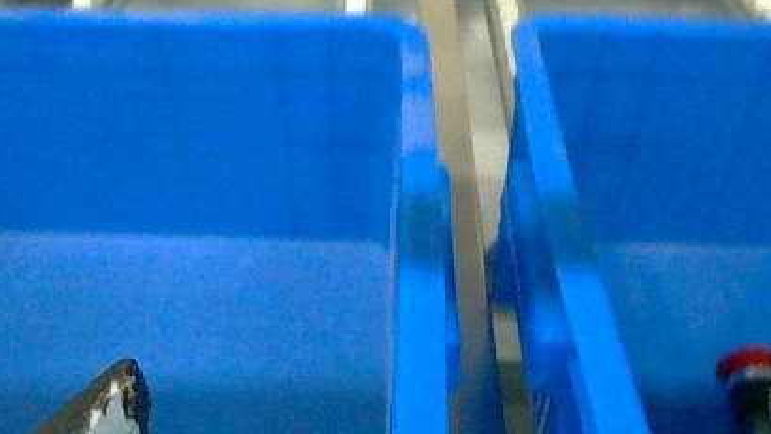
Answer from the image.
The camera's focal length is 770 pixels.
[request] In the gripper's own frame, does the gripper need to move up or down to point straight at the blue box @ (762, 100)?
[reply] down
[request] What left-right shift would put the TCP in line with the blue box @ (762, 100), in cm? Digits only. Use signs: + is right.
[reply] 19
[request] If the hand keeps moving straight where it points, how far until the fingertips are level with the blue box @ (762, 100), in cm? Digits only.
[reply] 32
